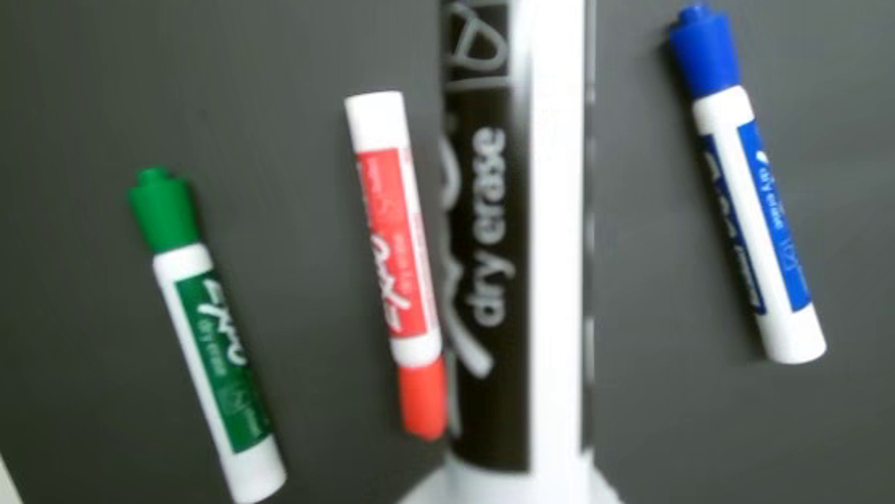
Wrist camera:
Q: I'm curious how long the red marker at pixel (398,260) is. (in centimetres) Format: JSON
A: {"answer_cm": 12.1}
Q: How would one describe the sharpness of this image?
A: Soft and somewhat blurry.
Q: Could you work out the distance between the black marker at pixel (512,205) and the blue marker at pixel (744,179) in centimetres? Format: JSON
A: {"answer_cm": 13.7}
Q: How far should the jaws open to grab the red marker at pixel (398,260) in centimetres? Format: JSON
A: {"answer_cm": 1.7}
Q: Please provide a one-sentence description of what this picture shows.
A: Green, red and blue dry erase markers lie on a dark grey surface, while a black dry erase marker appears prominently in the foreground.
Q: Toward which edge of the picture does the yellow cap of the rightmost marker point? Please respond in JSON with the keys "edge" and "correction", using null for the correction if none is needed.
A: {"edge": "top", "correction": "The cap of the rightmost marker is blue, not yellow."}
